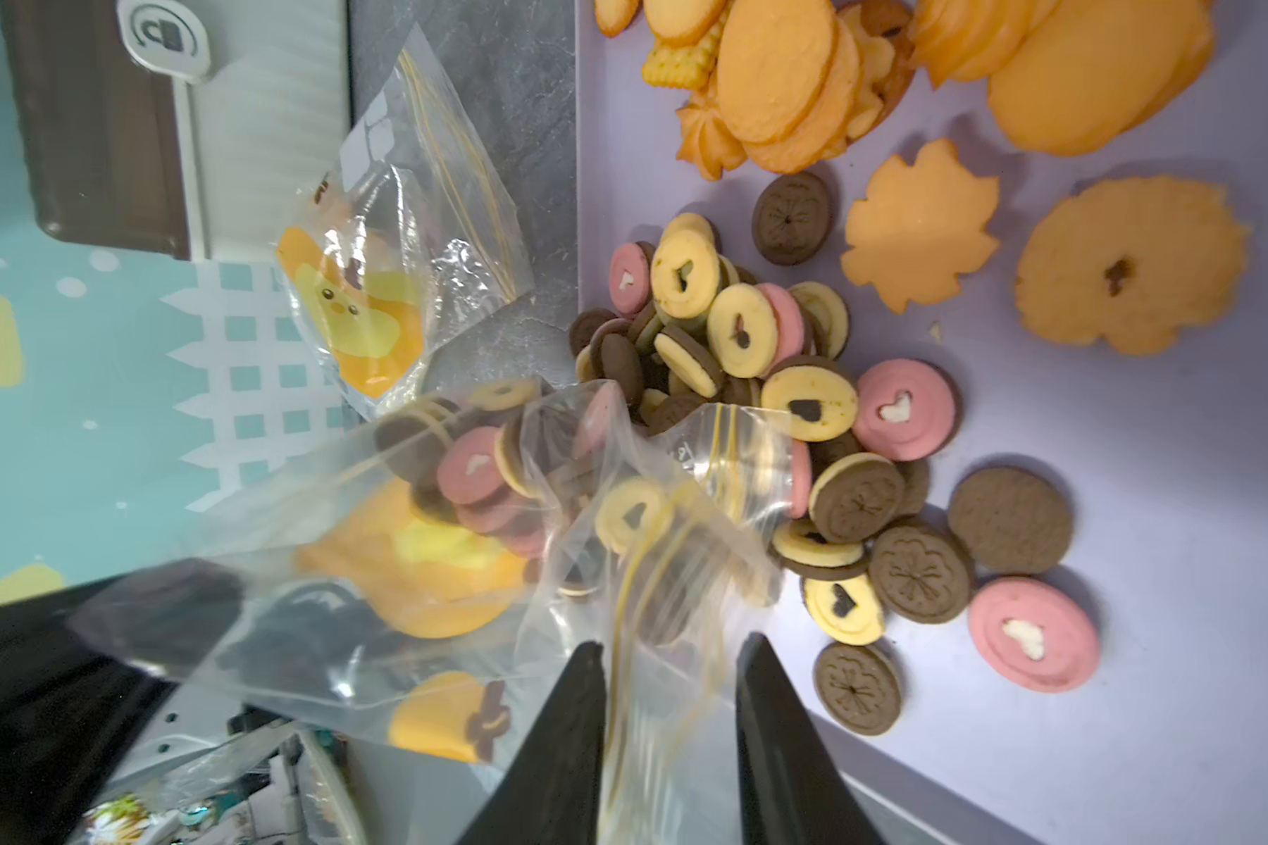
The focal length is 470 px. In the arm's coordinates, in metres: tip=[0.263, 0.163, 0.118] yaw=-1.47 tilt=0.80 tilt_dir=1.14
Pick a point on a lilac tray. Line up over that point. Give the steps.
Lilac tray: at (1195, 447)
Going straight down, the gripper lands at: (841, 549)
Error right in the picture ≈ 0.080 m
Error up in the picture ≈ 0.040 m
Picture right, in the arm's axes = (cos(yaw), sin(yaw)) = (cos(-1.47), sin(-1.47)) = (0.101, -0.995)
Picture up, in the arm's axes = (-sin(yaw), cos(yaw)) = (0.995, 0.101)
Move = error right * picture right + error up * picture up = 0.080 * (0.101, -0.995) + 0.040 * (0.995, 0.101) = (0.048, -0.076) m
Target = tip + move = (0.263, 0.163) + (0.048, -0.076) = (0.311, 0.087) m
Length of the move = sqrt(0.048^2 + (-0.076)^2) = 0.090 m
Lined up already (within 0.02 m)? 0.090 >= 0.02, so no
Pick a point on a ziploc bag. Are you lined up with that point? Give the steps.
Ziploc bag: at (401, 253)
Going straight down, the gripper lands at: (841, 549)
Error right in the picture ≈ -0.312 m
Error up in the picture ≈ 0.128 m
Picture right, in the arm's axes = (cos(yaw), sin(yaw)) = (cos(-1.47), sin(-1.47)) = (0.101, -0.995)
Picture up, in the arm's axes = (-sin(yaw), cos(yaw)) = (0.995, 0.101)
Move = error right * picture right + error up * picture up = -0.312 * (0.101, -0.995) + 0.128 * (0.995, 0.101) = (0.096, 0.323) m
Target = tip + move = (0.263, 0.163) + (0.096, 0.323) = (0.359, 0.486) m
Length of the move = sqrt(0.096^2 + 0.323^2) = 0.337 m
Lined up (within 0.02 m)? 0.337 >= 0.02, so no
